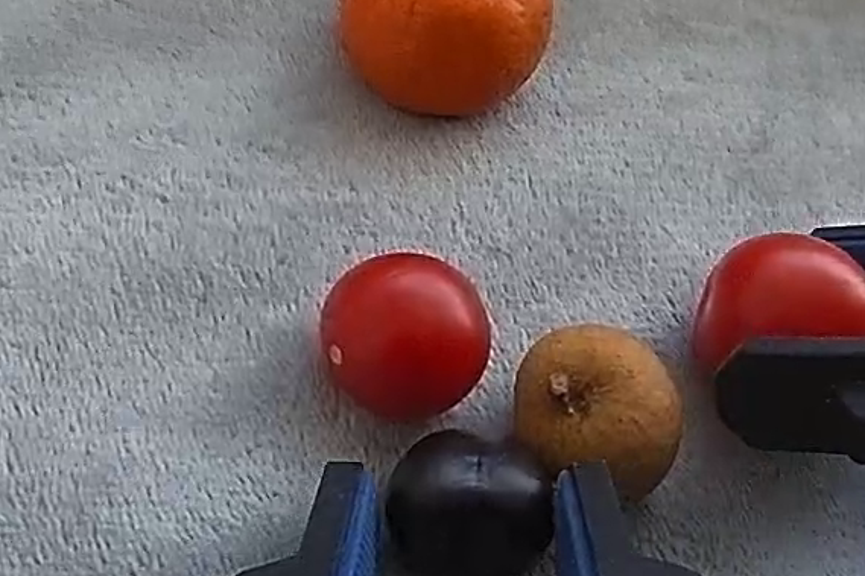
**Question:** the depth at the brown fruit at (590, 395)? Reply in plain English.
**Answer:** Maybe 5.2 in.

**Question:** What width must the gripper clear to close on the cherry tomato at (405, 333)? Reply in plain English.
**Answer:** Close to 1.0 in.

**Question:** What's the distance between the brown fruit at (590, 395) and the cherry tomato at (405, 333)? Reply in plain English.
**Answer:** Approximately 1.1 in.

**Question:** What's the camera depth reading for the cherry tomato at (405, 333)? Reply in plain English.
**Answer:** It's 5.2 in away.

